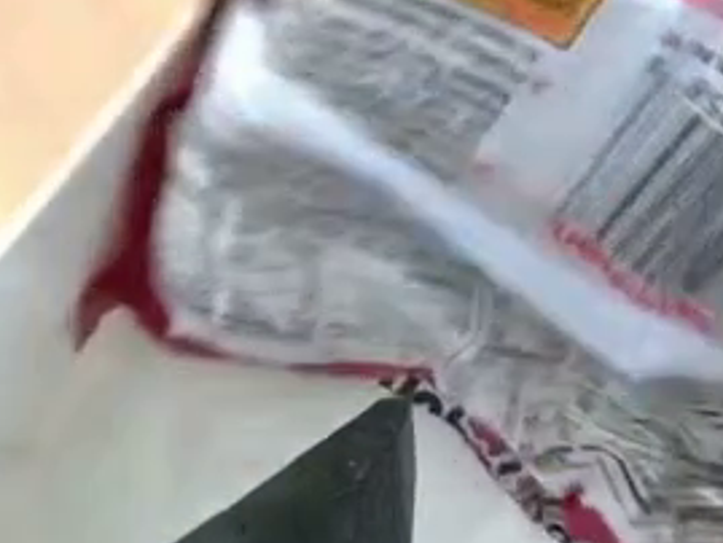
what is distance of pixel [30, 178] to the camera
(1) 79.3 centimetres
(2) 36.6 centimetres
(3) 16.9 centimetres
(3) 16.9 centimetres
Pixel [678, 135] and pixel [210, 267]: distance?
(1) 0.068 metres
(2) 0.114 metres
(1) 0.068 metres
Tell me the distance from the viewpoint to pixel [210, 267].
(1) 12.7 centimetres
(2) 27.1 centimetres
(1) 12.7 centimetres
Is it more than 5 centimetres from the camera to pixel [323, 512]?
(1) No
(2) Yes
(2) Yes
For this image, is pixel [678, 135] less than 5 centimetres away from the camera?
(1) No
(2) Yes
(1) No
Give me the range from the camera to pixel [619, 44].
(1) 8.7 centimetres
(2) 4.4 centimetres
(1) 8.7 centimetres
